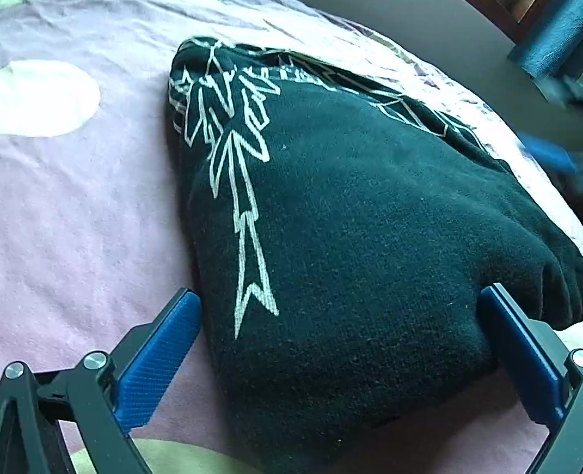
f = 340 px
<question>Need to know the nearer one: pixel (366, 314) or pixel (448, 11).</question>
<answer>pixel (366, 314)</answer>
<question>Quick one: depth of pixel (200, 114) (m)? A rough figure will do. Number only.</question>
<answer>0.18</answer>
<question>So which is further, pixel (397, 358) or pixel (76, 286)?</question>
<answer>pixel (76, 286)</answer>
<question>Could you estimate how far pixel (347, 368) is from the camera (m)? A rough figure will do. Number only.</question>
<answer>0.09</answer>
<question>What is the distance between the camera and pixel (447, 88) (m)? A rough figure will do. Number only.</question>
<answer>0.59</answer>
